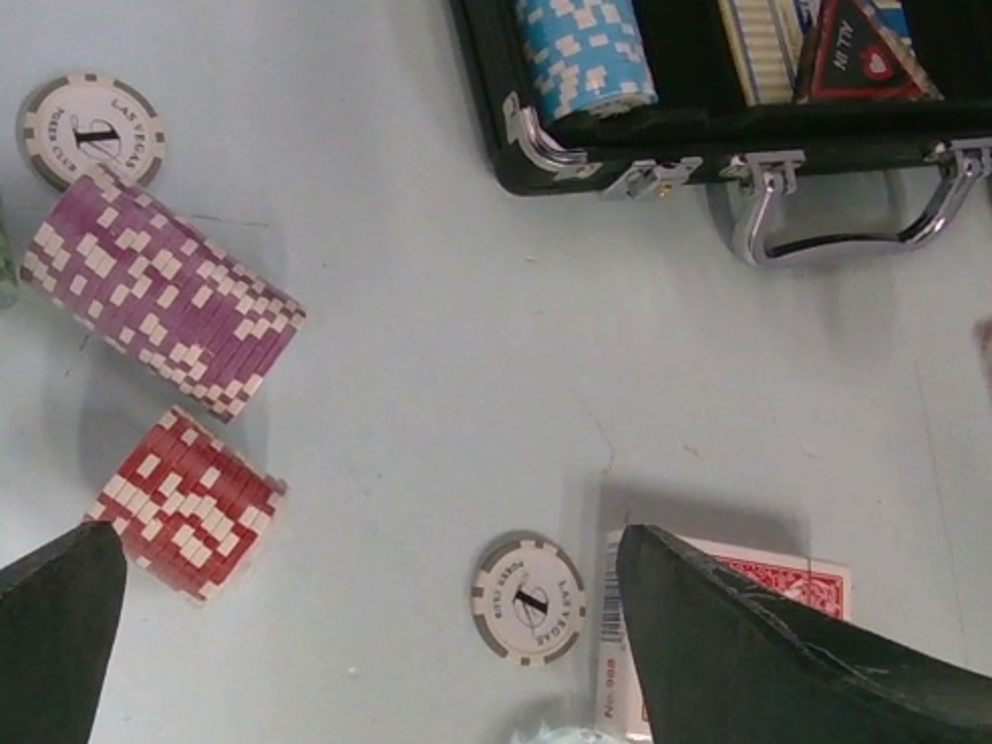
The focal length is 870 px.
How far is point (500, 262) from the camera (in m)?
0.30
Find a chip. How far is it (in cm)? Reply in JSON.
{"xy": [528, 588], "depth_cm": 27.9}
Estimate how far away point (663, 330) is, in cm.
31.6
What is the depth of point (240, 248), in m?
0.27
